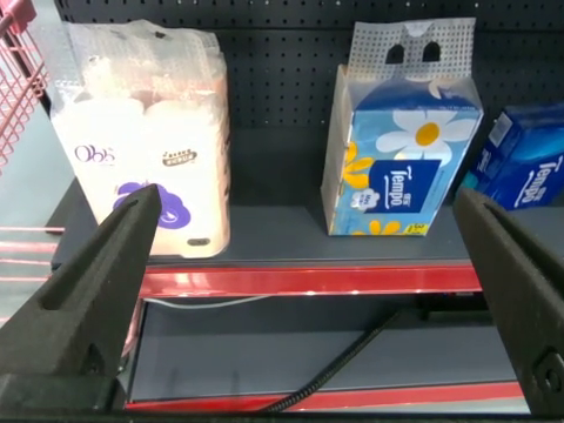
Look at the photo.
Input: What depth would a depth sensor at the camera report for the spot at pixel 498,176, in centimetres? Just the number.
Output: 48.9
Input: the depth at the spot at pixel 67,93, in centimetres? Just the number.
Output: 36.2
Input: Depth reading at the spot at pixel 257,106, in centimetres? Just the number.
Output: 62.9
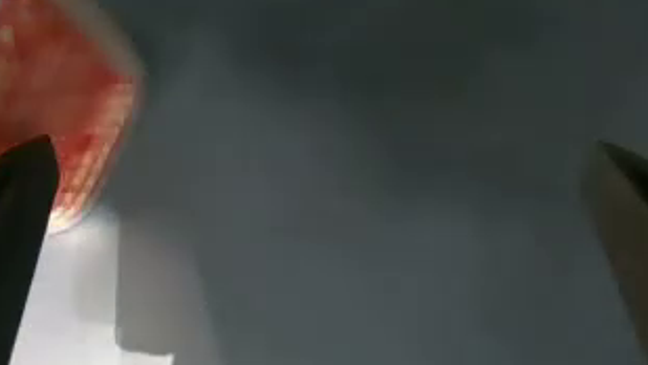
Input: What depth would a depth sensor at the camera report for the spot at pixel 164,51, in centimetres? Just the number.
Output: 16.5
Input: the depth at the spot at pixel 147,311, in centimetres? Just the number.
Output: 15.5
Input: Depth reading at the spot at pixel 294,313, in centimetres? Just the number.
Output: 15.2
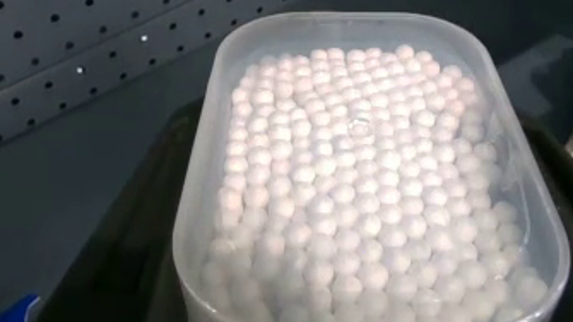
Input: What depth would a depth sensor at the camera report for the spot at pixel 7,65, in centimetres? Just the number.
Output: 37.8
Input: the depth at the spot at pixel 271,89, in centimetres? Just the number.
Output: 12.7
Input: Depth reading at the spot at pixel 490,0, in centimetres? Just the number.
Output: 46.0
